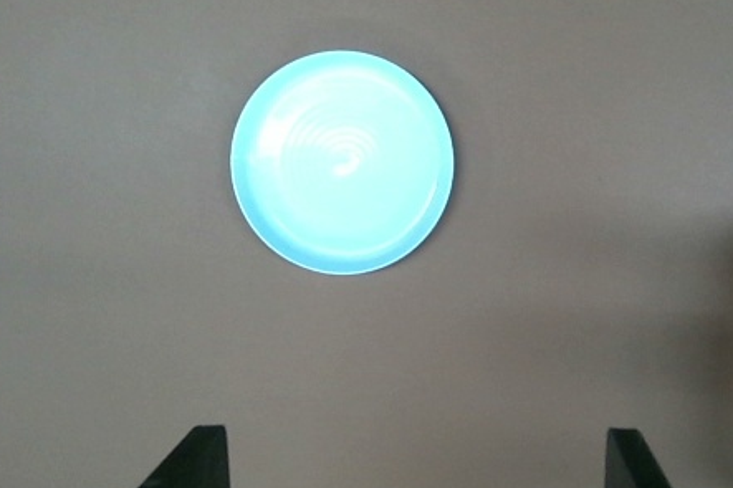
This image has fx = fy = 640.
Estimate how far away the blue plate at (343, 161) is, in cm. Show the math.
Real size ≈ 18.4 cm
Edges: (230, 162), (452, 162)
Apparent size = 452 - 230 = 222 px
Depth = focal length * real size / apparent size = 640 * 18.4 / 222 = 53.0 cm
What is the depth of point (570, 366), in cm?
56.4
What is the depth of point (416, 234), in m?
0.543
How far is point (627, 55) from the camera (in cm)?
54.6
